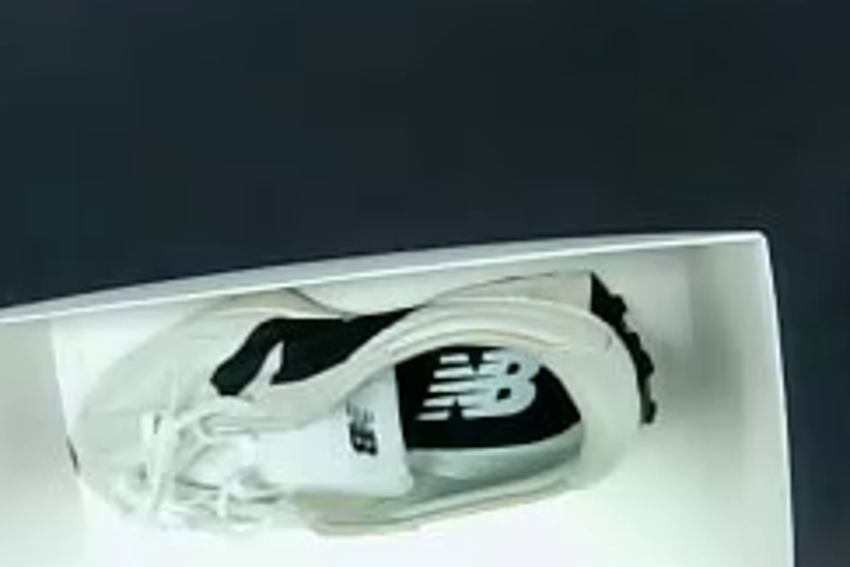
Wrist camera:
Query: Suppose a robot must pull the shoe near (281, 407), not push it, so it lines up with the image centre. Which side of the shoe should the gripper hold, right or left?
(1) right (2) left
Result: 1
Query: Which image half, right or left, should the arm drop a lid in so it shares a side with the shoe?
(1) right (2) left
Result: 2
